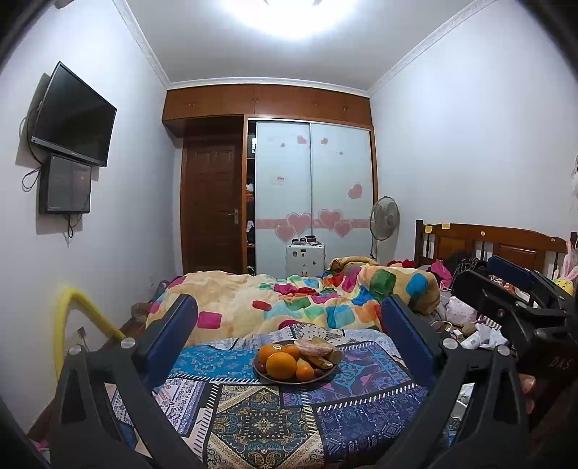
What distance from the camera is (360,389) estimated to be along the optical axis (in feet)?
1.15

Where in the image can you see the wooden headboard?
(499, 245)

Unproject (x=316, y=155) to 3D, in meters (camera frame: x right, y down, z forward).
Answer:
(0.299, -0.862, 2.372)

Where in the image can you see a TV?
[74, 115]

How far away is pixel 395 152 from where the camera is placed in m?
2.06

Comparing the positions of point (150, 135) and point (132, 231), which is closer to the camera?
point (132, 231)

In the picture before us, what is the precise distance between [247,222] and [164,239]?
1086 millimetres

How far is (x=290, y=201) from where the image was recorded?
93.46 inches

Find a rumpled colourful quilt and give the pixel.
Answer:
(289, 303)

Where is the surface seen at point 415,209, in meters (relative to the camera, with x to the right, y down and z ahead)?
(1.159, -0.211, 1.804)

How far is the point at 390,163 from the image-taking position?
7.058 feet

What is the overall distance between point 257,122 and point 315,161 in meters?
0.80

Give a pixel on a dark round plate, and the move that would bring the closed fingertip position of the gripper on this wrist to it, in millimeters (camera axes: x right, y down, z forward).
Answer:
(283, 380), offset (-13, 273, 258)

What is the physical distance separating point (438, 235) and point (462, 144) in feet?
2.44

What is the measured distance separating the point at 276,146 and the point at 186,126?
1.20 metres

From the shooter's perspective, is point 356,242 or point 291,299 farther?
point 356,242

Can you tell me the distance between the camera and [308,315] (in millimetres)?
828

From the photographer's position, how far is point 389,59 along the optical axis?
1591 mm

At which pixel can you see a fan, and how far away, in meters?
[385,218], 1.969 meters

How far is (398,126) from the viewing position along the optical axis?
1.92 m

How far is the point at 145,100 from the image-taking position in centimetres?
154.5

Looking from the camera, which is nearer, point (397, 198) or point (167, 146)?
point (397, 198)
